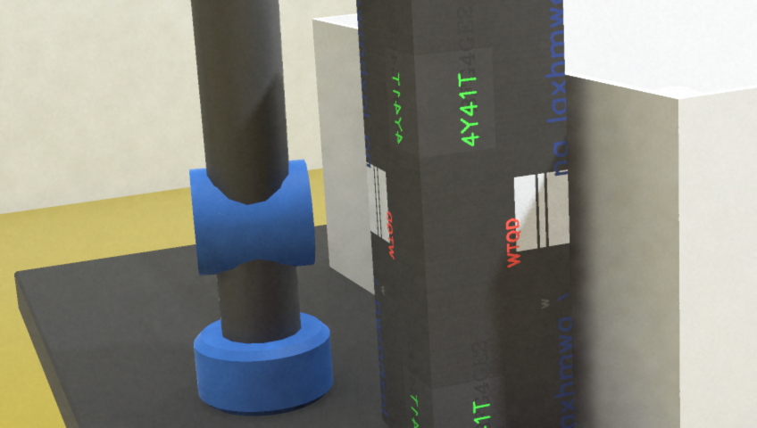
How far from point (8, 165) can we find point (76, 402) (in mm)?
3464

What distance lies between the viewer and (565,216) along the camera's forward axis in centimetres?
61.7

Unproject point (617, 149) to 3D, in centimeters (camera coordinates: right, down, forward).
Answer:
(10.3, -2.8, 59.9)

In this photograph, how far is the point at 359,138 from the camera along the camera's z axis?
0.87 meters

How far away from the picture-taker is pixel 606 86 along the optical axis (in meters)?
0.60

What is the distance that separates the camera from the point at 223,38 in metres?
0.65

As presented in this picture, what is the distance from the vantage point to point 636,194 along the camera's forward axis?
0.59 meters

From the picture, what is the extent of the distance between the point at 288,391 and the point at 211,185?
0.365 ft

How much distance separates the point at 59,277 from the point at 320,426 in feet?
1.13

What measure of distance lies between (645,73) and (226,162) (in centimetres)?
44.6

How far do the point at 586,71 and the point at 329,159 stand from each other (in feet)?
0.69

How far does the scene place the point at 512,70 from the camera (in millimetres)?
593

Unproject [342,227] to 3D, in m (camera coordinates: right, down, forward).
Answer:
(-0.024, 0.009, 0.918)

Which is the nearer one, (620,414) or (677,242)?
(677,242)

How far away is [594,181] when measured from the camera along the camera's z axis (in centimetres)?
62.0

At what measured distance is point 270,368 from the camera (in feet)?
2.27

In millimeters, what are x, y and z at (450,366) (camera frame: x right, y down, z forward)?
(32, 67, 613)

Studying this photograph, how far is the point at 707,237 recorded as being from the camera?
57.3 cm

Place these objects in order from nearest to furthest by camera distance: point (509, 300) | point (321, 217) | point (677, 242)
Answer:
point (677, 242), point (509, 300), point (321, 217)

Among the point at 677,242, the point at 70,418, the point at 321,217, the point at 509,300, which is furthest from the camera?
the point at 321,217

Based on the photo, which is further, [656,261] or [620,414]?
[620,414]

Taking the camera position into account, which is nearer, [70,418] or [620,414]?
[620,414]

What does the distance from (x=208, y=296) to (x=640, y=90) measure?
1.332 feet
